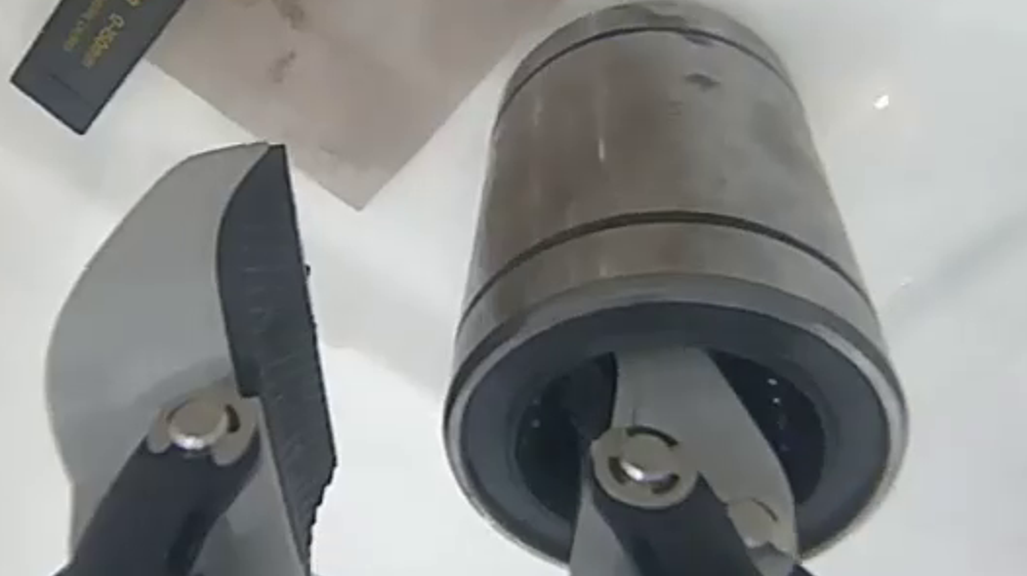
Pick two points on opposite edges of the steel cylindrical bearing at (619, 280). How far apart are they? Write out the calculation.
Actual size ≈ 4.6 cm
Opposite edges: (470, 284), (858, 275)
Size in the image = √((858 - 470)² + (284 - 275)²) = 388 px
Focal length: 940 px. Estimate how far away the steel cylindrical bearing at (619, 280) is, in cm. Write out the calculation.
Depth = focal length · actual size / size in the image = 940 · 4.6 / 388 = 11.1 cm
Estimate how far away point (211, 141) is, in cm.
17.4
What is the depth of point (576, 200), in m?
0.12
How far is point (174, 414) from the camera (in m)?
0.10
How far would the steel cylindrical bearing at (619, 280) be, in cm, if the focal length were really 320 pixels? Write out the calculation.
Depth = focal length · actual size / size in the image = 320 · 4.6 / 388 = 3.8 cm
